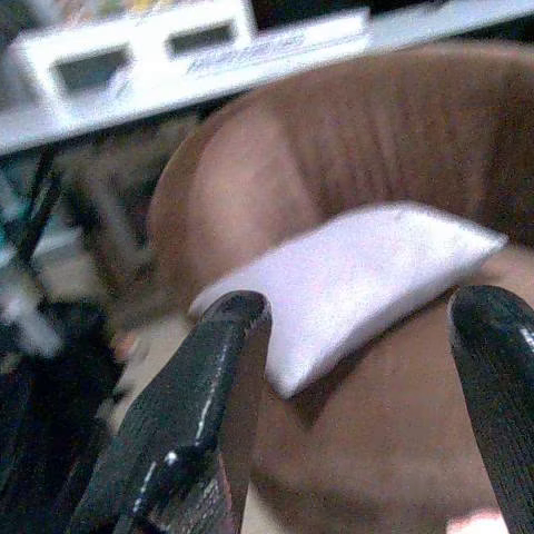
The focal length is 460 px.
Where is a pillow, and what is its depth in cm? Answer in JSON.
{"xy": [338, 283], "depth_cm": 61.9}
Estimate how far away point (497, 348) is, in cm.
7.7
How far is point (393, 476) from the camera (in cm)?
54.5
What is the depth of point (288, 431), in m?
0.612
